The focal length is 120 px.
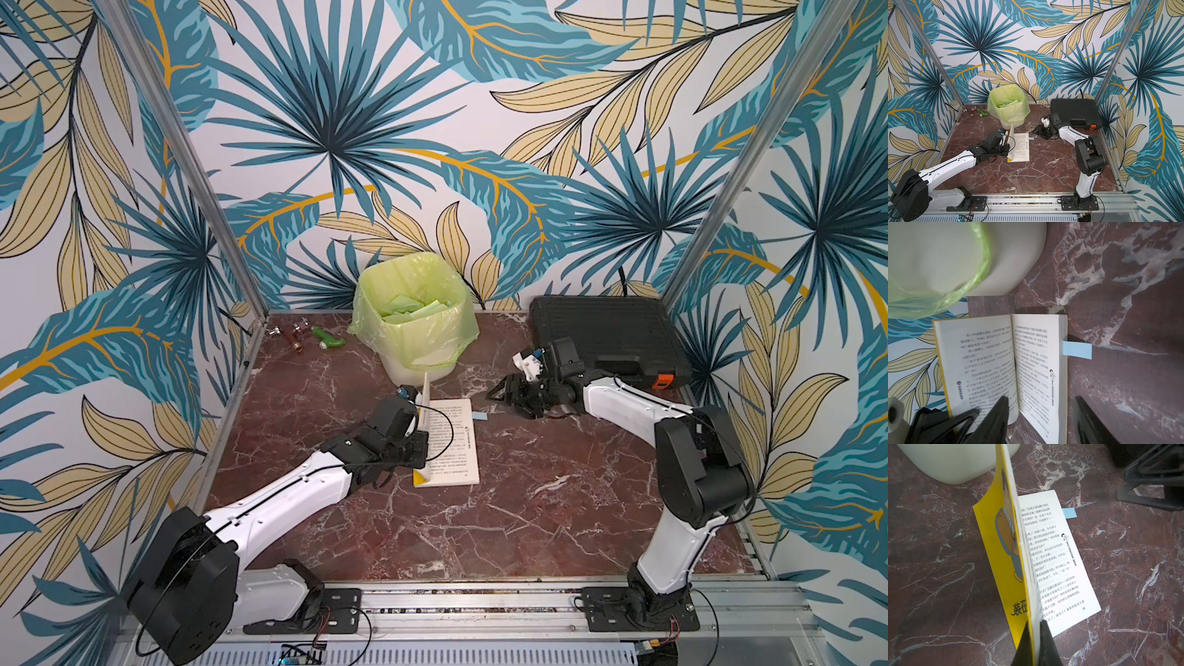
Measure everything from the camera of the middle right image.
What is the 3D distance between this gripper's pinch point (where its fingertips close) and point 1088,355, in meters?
0.090

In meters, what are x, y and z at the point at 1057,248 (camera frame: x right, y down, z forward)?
(0.030, -0.110, 0.171)

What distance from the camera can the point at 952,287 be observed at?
0.185m

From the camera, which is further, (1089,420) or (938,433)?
(938,433)

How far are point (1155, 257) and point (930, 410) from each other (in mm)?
385

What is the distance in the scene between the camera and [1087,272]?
0.143 meters

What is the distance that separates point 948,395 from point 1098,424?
223 millimetres

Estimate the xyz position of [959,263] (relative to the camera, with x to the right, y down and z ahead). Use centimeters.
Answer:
(-9.1, -7.7, 15.0)

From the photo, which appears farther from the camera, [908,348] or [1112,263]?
[908,348]

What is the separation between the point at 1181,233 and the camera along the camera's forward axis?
0.087 meters

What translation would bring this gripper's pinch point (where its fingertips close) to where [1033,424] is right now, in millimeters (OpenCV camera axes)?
(-8, 123, 159)

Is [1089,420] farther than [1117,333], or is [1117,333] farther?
[1117,333]

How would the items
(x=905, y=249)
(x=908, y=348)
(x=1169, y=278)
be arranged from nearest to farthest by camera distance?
(x=1169, y=278) < (x=905, y=249) < (x=908, y=348)

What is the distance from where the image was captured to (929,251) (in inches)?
4.98

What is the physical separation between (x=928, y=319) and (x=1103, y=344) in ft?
2.296

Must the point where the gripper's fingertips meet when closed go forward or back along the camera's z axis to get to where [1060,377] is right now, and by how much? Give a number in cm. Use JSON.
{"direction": "forward", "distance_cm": 8.5}

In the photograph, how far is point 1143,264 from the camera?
0.345ft

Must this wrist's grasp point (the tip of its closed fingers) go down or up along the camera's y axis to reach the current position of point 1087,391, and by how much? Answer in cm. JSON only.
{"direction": "down", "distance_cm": 2.3}

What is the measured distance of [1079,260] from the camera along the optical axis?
149 mm

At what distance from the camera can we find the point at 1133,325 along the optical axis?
0.381 feet

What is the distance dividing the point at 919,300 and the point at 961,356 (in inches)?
3.66

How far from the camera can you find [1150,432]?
0.118 metres

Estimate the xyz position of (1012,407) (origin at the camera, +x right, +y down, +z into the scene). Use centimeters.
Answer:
(-5.0, 14.7, 26.9)

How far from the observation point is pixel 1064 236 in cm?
16.1

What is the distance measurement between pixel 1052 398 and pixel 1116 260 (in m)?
0.189

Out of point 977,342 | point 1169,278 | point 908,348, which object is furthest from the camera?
point 908,348

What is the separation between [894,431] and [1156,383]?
323 millimetres
